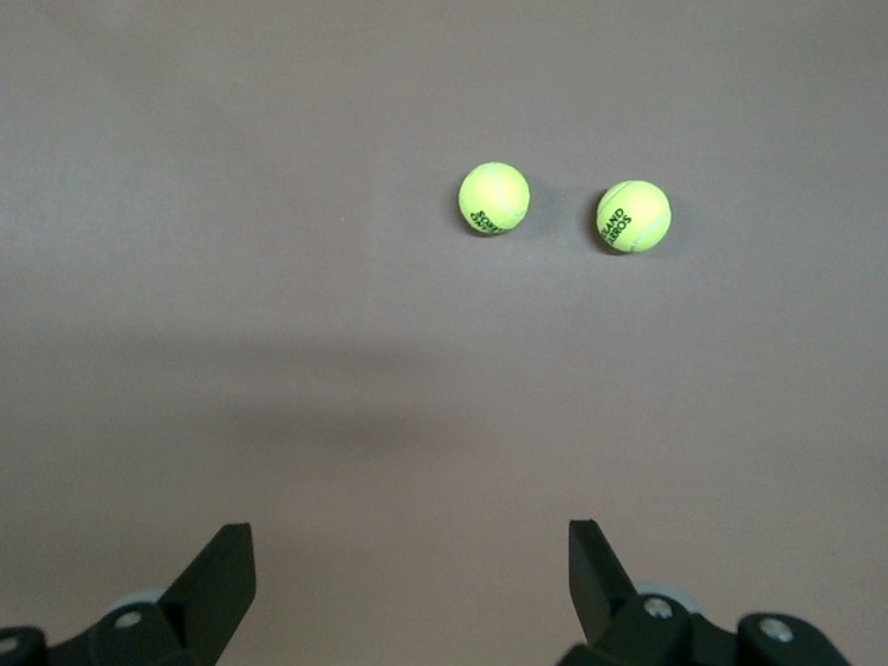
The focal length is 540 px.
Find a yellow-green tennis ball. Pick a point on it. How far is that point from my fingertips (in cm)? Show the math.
Where the fingertips would meet: pixel (412, 530), depth: about 16.4 cm
Yellow-green tennis ball: pixel (494, 193), depth: about 49.9 cm
Ahead = object depth - fingertip depth = 49.9 - 16.4 = 33.5 cm
Right of the fingertips: about 5.5 cm
Down from the fingertips: about -19.1 cm
Total distance = sqrt(ahead^2 + right^2 + down^2) = sqrt(33.5^2 + 5.5^2 + (-19.1)^2) = 39.0 cm
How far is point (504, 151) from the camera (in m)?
0.551
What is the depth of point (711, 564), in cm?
58.7
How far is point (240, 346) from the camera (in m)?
0.577
